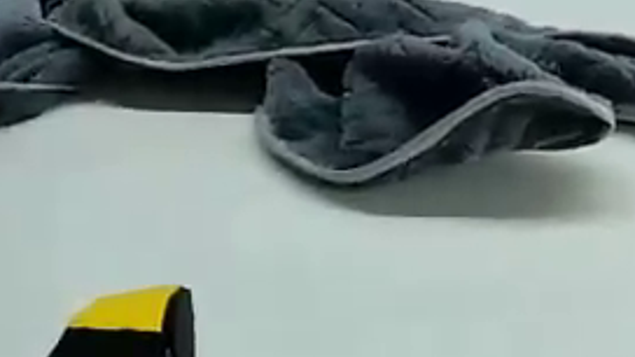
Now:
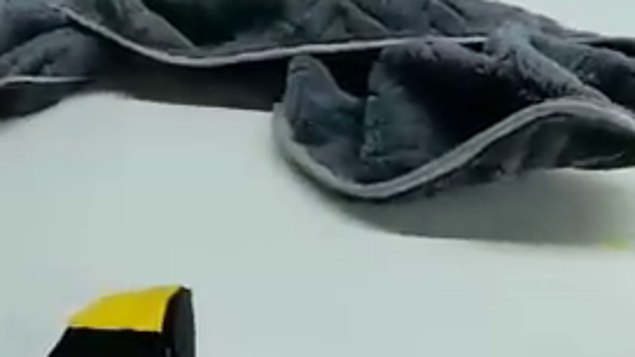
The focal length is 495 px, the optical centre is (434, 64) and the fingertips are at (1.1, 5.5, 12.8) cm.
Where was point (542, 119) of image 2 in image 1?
[503, 100]
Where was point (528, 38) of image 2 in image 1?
[490, 32]
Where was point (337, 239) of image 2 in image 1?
[321, 229]
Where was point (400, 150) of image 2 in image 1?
[374, 139]
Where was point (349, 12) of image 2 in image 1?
[322, 17]
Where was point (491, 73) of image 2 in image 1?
[456, 64]
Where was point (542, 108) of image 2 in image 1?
[502, 90]
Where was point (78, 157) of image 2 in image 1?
[65, 164]
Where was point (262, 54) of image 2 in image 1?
[240, 58]
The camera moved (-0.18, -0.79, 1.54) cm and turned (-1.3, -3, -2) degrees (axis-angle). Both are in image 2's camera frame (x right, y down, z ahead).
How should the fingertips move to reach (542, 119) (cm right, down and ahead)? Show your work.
Same point in image 1: (503, 100)
Lens distortion: small
Corrected for the turn = (503, 100) rotated by (1.3, 3, 2) degrees = (528, 92)
Shift in y = 92 - 119 = -27 px
Pixels from centre = 92 - 64 = 28 px
Depth = (focal length · move down - pixels from centre · move ahead) / shift = (495 · (-0.79) - 28 · 1.54) / (-27) = (-391.05 - 43.12) / (-27) = -434.17 / (-27) = 16.1 cm
Right of the camera = (x - centre x) · depth / focal length = (542 - 434) · 16.1 / 495 = 3.5 cm
Down from the camera = (y - centre y) · depth / focal length = (119 - 64) · 16.1 / 495 = 1.8 cm
From the fingertips = (right, down, depth) - fingertips = (3.5, 1.8, 16.1) - (1.1, 5.5, 12.8) = (2.4, -3.7, 3.3) cm
Is that point where the fingertips would close? no
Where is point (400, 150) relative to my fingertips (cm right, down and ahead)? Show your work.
Same point in image 1: (374, 139)
Lens distortion: small
Corrected for the turn = (374, 139) rotated by (1.3, 3, 2) degrees = (398, 126)
Shift in y = 126 - 150 = -24 px
Pixels from centre = 126 - 64 = 62 px
Depth = (focal length · move down - pixels from centre · move ahead) / shift = (495 · (-0.79) - 62 · 1.54) / (-24) = (-391.05 - 95.48) / (-24) = -486.53 / (-24) = 20.3 cm
Right of the camera = (x - centre x) · depth / focal length = (400 - 434) · 20.3 / 495 = -1.4 cm
Down from the camera = (y - centre y) · depth / focal length = (150 - 64) · 20.3 / 495 = 3.5 cm
From the fingertips = (right, down, depth) - fingertips = (-1.4, 3.5, 20.3) - (1.1, 5.5, 12.8) = (-2.5, -2.0, 7.5) cm
Is that point where the fingertips would close? no
